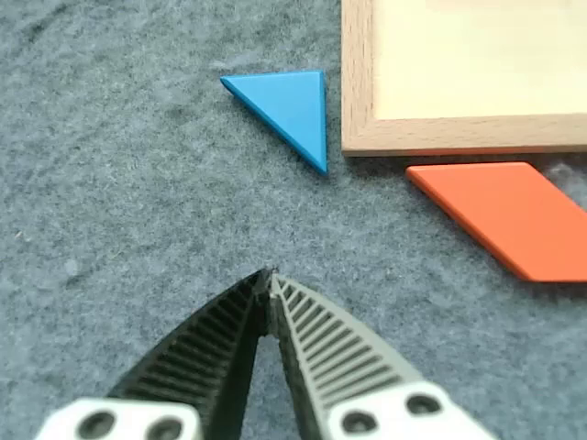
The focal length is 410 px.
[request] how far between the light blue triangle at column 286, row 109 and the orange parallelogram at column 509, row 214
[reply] 7.4 cm
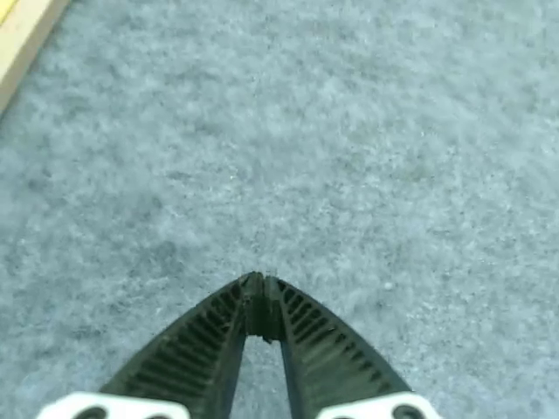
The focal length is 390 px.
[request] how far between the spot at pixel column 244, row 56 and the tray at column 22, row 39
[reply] 7.6 cm
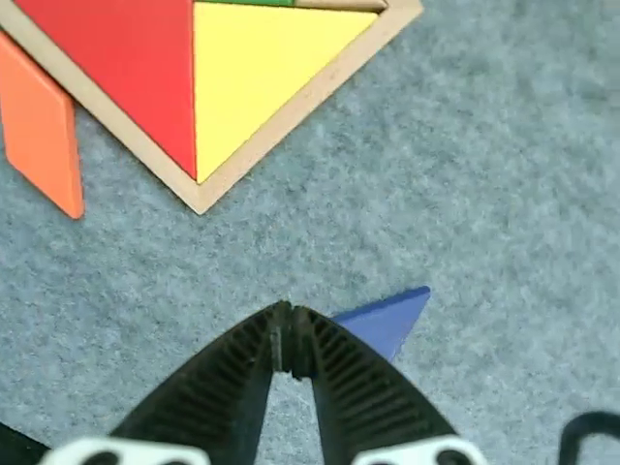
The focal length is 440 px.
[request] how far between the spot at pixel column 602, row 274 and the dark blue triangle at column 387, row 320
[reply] 10.3 cm
